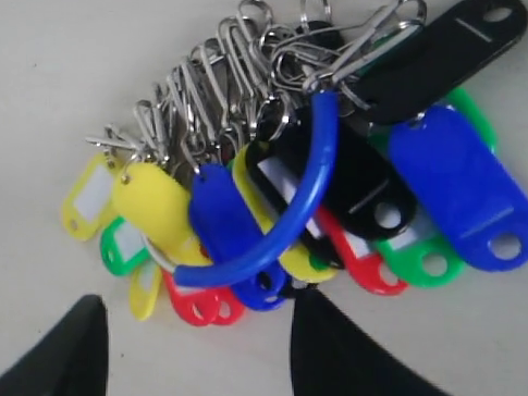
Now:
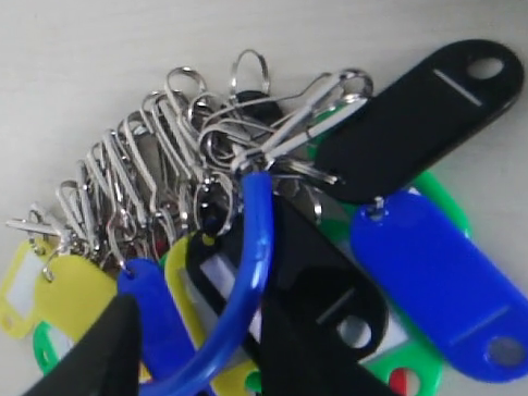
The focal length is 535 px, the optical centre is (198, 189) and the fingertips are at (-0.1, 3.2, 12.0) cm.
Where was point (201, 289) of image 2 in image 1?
[260, 186]
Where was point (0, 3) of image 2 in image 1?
out of view
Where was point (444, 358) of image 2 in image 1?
[454, 250]
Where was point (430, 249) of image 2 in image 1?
[456, 158]
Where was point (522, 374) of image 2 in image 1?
[516, 266]
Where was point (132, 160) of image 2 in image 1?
[203, 82]
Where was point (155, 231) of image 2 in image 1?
[221, 146]
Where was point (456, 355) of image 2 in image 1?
[464, 247]
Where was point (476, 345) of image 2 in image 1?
[482, 240]
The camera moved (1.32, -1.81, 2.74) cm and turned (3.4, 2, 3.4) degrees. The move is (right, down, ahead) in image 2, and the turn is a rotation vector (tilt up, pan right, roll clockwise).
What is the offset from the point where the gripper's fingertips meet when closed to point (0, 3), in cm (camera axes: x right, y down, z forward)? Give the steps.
Same point in image 1: out of view, so can't triangulate
Depth ≈ 23.5 cm
Right of the camera = (x − centre x) × depth ÷ focal length = (0 − 198) × 23.5 ÷ 535 = -8.7 cm
Down from the camera = (y − centre y) × depth ÷ focal length = (3 − 189) × 23.5 ÷ 535 = -8.2 cm
From the fingertips = (right, down, depth) − fingertips = (-8.7, -8.2, 23.5) − (-0.1, 3.2, 12.0) = (-8.6, -11.4, 11.5) cm
Between the fingers? no
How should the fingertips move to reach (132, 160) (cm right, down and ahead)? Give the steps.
Same point in image 1: (203, 82)
Lens distortion: small
Without the rotation = (203, 82) rotated by (-3.4, -2, -3.4) degrees = (179, 115)
Shift in x = 179 − 132 = 47 px
Pixels from centre = 179 − 198 = -19 px
Depth = (focal length × move right − pixels from centre × move ahead) ÷ shift = (535 × 1.32 − (-19) × 2.74) ÷ 47 = (706.2 − (-52.06)) ÷ 47 = 758.26 ÷ 47 = 16.1 cm
Right of the camera = (x − centre x) × depth ÷ focal length = (132 − 198) × 16.1 ÷ 535 = -2.0 cm
Down from the camera = (y − centre y) × depth ÷ focal length = (160 − 189) × 16.1 ÷ 535 = -0.9 cm
From the fingertips = (right, down, depth) − fingertips = (-2.0, -0.9, 16.1) − (-0.1, 3.2, 12.0) = (-1.9, -4.1, 4.1) cm
Between the fingers? no
